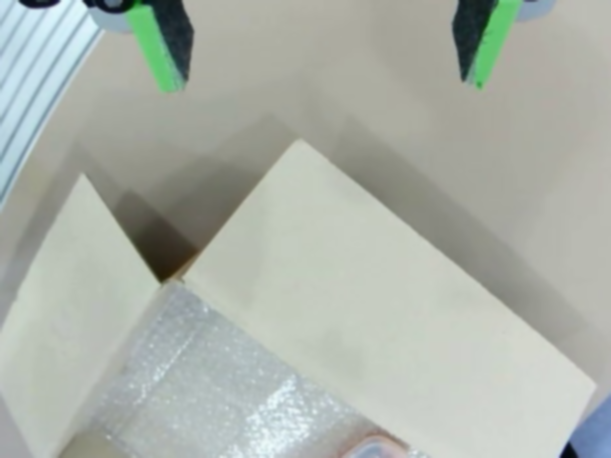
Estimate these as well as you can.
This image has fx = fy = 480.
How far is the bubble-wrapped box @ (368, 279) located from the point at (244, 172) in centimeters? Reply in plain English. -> Best guess: 13.8 cm.
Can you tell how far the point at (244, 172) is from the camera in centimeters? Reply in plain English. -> It's roughly 38.9 cm from the lens.
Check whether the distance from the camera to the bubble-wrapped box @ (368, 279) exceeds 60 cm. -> no
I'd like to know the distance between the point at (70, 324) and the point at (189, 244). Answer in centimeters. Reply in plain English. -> Somewhere around 12.4 cm.
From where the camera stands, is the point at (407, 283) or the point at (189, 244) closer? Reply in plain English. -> The point at (407, 283) is in front.
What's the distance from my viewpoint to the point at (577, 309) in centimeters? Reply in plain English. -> It's 39.1 cm away.
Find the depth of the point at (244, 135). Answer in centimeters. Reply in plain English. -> Around 38.2 cm.
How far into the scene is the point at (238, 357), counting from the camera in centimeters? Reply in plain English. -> 41.0 cm from the camera.
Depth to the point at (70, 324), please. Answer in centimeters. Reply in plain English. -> Close to 33.4 cm.
